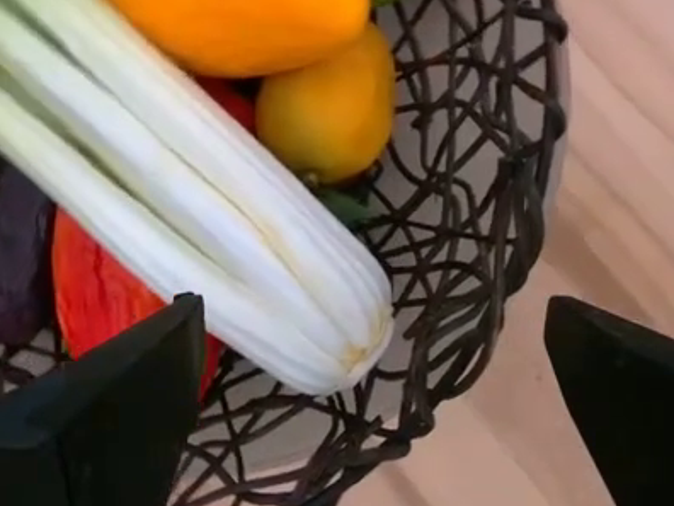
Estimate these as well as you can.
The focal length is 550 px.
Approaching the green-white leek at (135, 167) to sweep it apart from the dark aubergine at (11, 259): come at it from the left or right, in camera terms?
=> left
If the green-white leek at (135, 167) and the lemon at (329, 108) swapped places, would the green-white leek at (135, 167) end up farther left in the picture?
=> no
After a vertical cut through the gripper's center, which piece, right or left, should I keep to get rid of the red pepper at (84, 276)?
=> right
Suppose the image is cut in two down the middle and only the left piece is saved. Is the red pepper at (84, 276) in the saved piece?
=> yes
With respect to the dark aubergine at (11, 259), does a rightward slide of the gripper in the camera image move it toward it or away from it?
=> away from it
